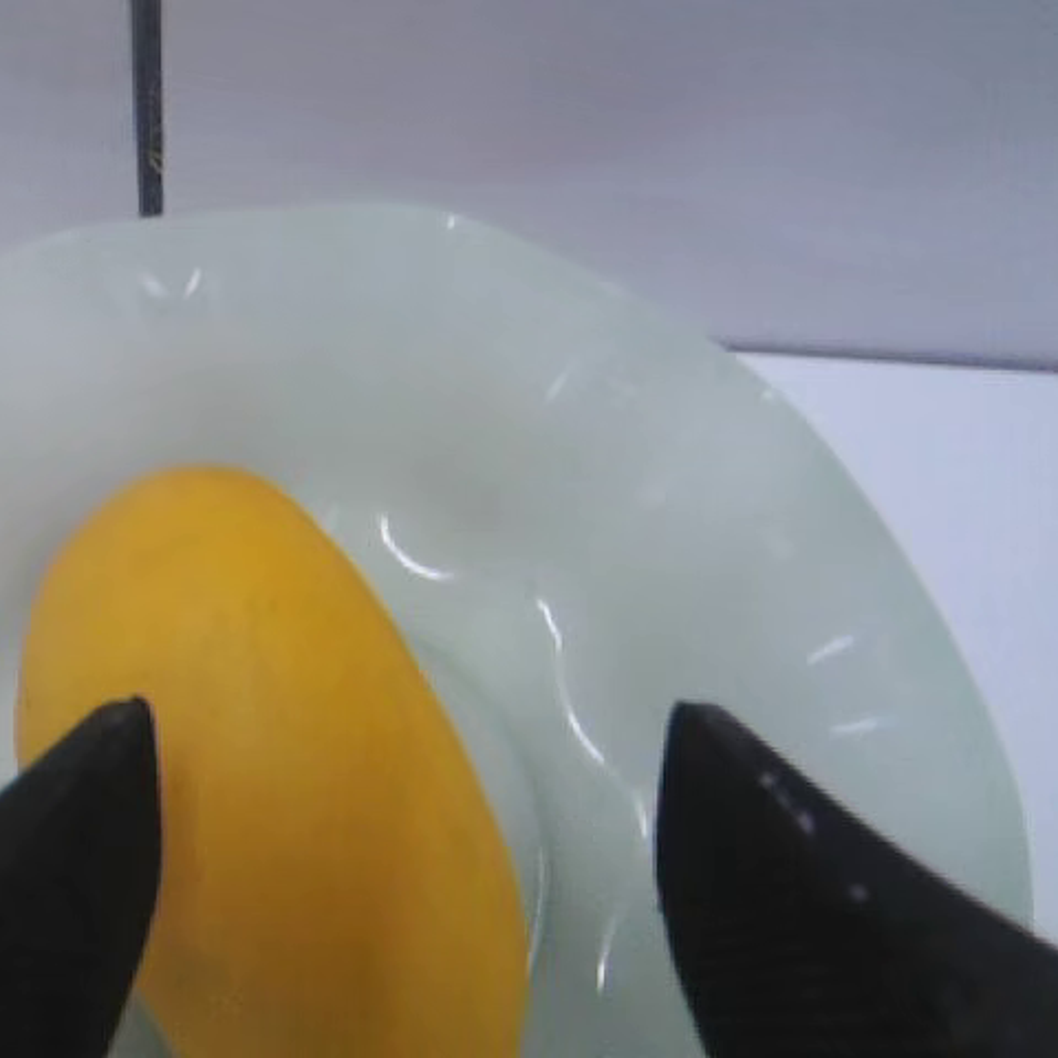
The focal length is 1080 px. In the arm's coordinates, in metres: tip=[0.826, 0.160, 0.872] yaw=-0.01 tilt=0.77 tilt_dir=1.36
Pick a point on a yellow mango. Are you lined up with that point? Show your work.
Yellow mango: pixel (342, 920)
Spot straight below the gripper: (349, 810)
Error right in the picture ≈ 0.000 m
Error up in the picture ≈ -0.014 m
Picture right, in the arm's axes = (cos(yaw), sin(yaw)) = (cos(-0.01), sin(-0.01)) = (1.000, -0.010)
Picture up, in the arm's axes = (-sin(yaw), cos(yaw)) = (0.010, 1.000)
Move = error right × picture right + error up × picture up = 0.000 × (1.000, -0.010) + (-0.014) × (0.010, 1.000) = (0.000, -0.014) m
Goal = tip + move = (0.826, 0.160) + (0.000, -0.014) = (0.826, 0.146) m
Length of the move = √(0.000² + (-0.014)²) = 0.014 m
Lined up (within 0.02 m)? 0.014 < 0.02, so yes
